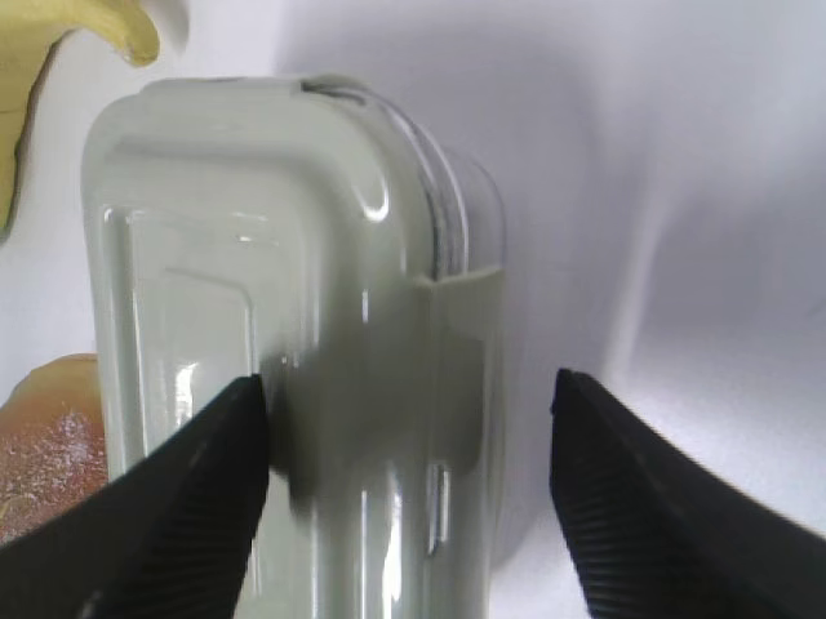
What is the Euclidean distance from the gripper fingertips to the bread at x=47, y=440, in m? 0.150
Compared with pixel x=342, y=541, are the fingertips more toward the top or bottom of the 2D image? top
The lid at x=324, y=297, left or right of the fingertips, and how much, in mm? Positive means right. -14
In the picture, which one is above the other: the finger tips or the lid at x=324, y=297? the lid at x=324, y=297
